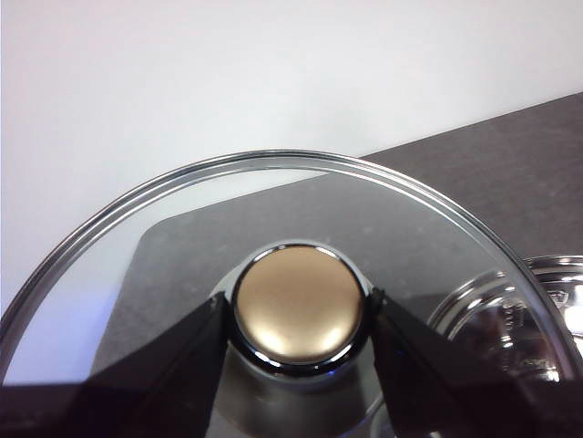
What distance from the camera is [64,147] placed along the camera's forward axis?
72.7 centimetres

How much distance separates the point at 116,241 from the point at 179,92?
1.186 feet

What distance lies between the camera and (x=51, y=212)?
81.3cm

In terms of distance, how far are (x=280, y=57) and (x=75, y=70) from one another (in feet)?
1.049

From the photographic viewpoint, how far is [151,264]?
2.516ft

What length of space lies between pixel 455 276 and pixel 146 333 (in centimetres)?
45.8

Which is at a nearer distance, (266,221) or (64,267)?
(64,267)

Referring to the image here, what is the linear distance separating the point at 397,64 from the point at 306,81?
0.499ft

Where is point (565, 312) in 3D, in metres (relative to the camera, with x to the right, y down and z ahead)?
(0.227, 0.079, 0.353)

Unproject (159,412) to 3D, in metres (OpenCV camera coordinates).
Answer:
(-0.027, 0.037, 0.080)

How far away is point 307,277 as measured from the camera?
11.9 cm

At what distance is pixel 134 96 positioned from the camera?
0.681 m

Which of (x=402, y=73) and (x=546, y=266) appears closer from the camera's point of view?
(x=546, y=266)

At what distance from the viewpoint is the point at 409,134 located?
0.770 m

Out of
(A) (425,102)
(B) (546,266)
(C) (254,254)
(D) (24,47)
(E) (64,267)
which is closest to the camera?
(C) (254,254)

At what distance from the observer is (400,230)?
0.630 metres

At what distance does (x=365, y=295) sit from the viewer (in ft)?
0.393

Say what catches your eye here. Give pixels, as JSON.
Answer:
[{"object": "glass lid", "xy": [183, 247]}]
